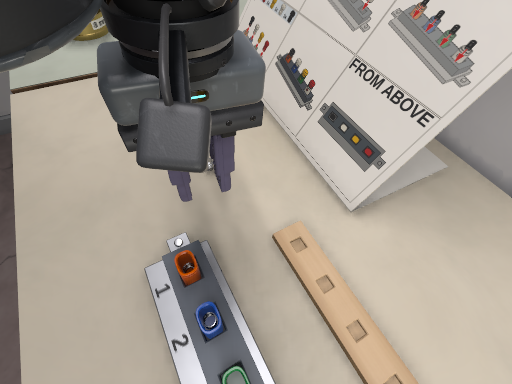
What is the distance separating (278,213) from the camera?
0.329 metres

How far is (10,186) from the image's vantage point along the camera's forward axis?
1237 mm

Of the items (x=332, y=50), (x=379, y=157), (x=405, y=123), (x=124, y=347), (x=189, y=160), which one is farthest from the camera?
(x=332, y=50)

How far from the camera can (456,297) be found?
0.281 meters

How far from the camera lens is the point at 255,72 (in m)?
0.155

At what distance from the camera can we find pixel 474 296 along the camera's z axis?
282 millimetres

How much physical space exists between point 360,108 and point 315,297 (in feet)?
0.757

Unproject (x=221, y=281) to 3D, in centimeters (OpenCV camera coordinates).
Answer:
(-3.6, 9.3, 26.8)

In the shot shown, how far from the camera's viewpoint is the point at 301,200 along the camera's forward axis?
343mm

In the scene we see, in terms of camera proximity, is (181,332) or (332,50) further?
(332,50)

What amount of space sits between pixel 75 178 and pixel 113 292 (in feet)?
0.566

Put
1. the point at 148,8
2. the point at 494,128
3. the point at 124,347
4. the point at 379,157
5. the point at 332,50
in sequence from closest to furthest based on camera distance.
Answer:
the point at 148,8, the point at 124,347, the point at 379,157, the point at 332,50, the point at 494,128

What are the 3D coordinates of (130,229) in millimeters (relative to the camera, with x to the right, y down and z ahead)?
(-149, 44, 304)

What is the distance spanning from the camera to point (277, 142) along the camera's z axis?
1.325 feet

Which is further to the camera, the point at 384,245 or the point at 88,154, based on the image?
the point at 88,154

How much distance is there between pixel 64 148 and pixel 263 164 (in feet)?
0.947

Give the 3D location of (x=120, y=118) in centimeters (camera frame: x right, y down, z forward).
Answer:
(-7.8, -4.2, 14.7)

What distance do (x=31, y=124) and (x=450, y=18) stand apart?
22.02 inches

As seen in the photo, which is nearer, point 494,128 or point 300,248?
point 300,248

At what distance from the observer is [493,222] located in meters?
0.341

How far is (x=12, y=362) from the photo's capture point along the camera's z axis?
33.34 inches

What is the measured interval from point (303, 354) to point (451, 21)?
0.353 metres

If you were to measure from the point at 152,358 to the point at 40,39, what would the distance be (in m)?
0.253
